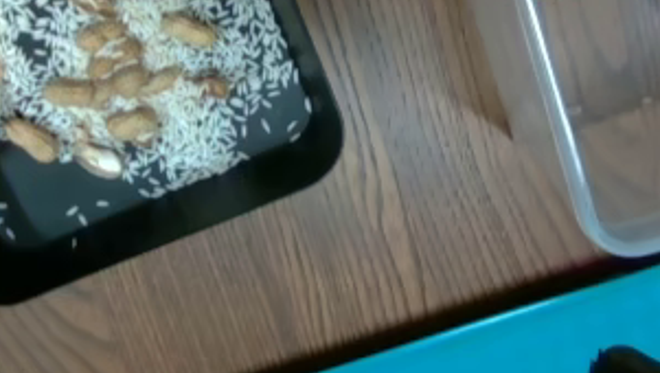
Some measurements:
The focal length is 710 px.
What depth would a depth sensor at the camera report for the spot at pixel 452,16? 33.4 cm.
How far does the camera sit from the spot at pixel 205,260? 35.8 cm.
Need the farther of the spot at pixel 178,80 and the spot at pixel 441,290 from the camera. The spot at pixel 441,290.
What's the z-distance of the spot at pixel 612,198 from the camera? 37.6 cm.
Find the distance between the spot at pixel 452,16 and the spot at pixel 441,290. 14.0 cm.
depth of the spot at pixel 178,69 31.8 cm.
Tell me the distance between the camera and the spot at pixel 237,82. 32.6 cm.
